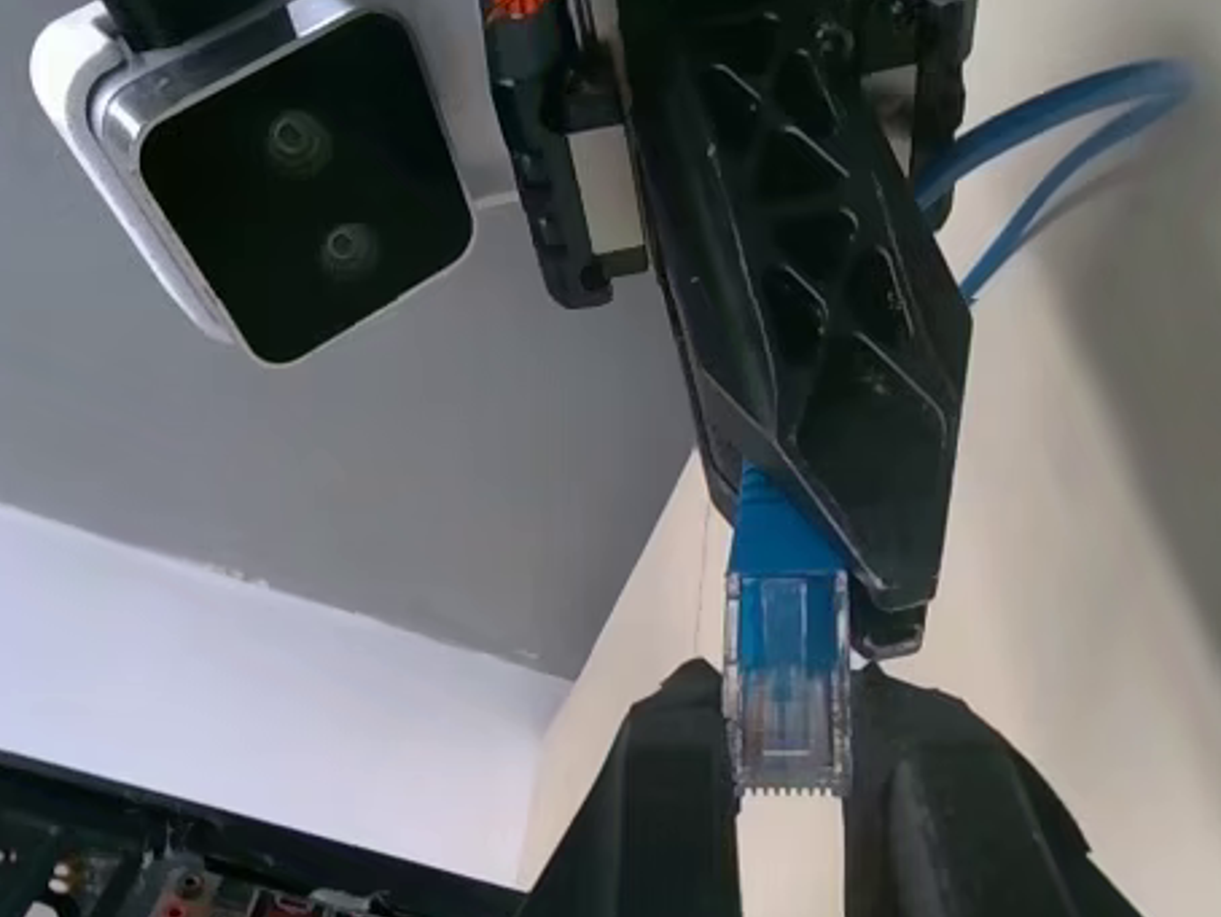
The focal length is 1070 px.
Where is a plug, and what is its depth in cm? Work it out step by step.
Location: (786, 676)
Edges: (727, 633), (845, 633)
Apparent size = 845 - 727 = 118 px
Real size ~ 1.0 cm
Distance from the camera = focal length * real size / apparent size = 1070 * 1.0 / 118 = 9.1 cm
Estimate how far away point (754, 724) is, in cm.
9.0
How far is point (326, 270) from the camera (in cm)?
15.4
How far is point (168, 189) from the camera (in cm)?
13.7
